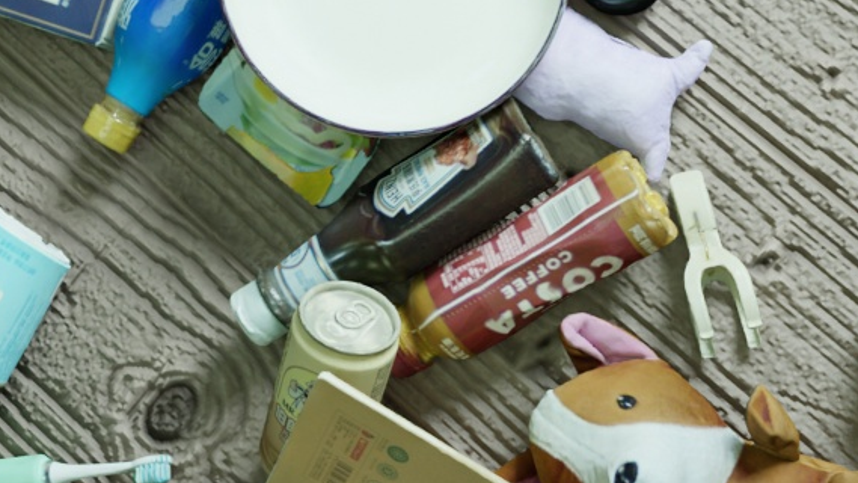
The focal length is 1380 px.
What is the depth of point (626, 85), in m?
0.751
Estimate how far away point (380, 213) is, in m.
0.749
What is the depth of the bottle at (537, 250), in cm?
75.8
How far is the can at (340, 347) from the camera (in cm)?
75.4
